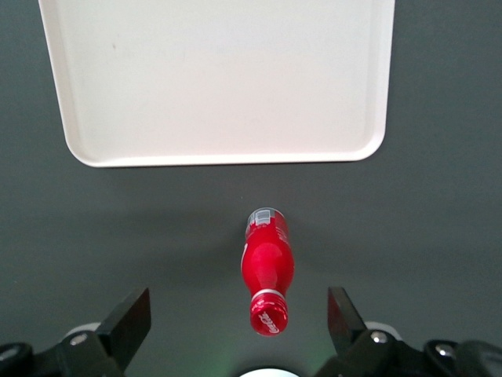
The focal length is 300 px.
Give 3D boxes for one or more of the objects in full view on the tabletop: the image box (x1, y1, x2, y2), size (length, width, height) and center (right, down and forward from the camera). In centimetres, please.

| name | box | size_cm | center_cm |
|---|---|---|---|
| red bottle | [241, 208, 294, 336] | [4.6, 4.2, 18.3] | [1.7, 6.3, 30.8] |

